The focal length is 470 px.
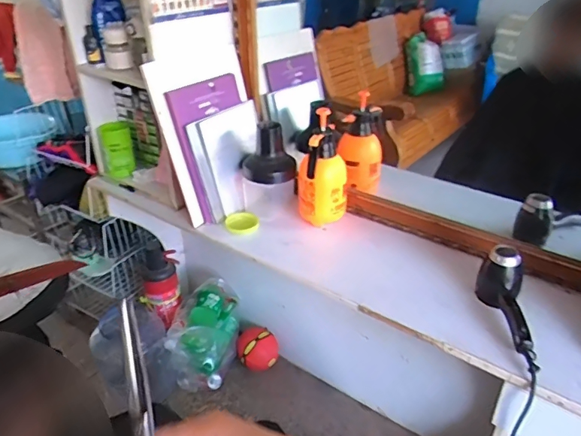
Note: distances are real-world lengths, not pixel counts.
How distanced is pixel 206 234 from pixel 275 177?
9.53 inches

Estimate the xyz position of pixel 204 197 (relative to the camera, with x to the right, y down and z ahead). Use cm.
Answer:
(-23.5, -5.6, 126.8)

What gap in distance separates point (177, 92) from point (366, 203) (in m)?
0.573

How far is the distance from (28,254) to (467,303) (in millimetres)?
1178

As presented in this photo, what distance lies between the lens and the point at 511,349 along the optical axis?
865mm

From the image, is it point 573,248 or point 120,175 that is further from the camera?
point 120,175

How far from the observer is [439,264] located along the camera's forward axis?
1131 mm

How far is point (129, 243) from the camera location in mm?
1776

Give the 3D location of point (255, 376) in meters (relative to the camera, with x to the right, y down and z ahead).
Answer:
(-0.130, 0.588, 1.720)

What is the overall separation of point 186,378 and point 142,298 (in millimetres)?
343

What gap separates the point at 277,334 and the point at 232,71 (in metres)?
0.968

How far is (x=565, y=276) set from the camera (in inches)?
40.31

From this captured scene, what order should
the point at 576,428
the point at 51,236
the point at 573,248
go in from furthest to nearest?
the point at 51,236 > the point at 573,248 > the point at 576,428

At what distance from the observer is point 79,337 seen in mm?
1880

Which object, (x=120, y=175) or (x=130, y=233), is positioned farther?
(x=130, y=233)

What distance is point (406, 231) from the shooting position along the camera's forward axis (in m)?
1.230

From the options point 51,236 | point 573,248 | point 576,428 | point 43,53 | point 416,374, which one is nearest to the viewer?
point 576,428

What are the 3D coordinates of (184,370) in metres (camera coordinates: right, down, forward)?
(-0.375, 0.542, 1.651)

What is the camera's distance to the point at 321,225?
1.267m

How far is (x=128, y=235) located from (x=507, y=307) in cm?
134.0

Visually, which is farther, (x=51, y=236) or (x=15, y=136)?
(x=51, y=236)

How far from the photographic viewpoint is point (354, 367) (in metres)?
1.576

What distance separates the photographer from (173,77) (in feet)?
3.856
